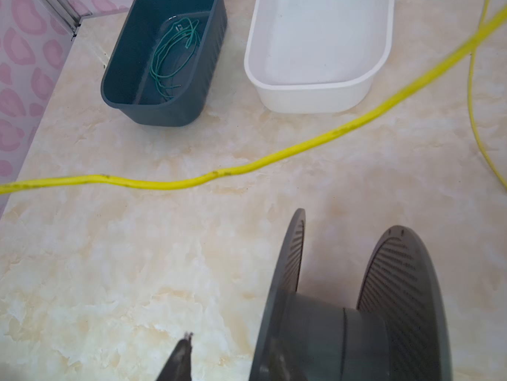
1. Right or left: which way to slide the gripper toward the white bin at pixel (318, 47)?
That's right.
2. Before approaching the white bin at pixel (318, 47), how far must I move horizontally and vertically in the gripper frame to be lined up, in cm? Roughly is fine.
Shift 14cm right and 12cm up.
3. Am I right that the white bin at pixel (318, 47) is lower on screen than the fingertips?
No.
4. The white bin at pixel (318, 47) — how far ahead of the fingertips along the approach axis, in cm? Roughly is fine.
36cm or so.
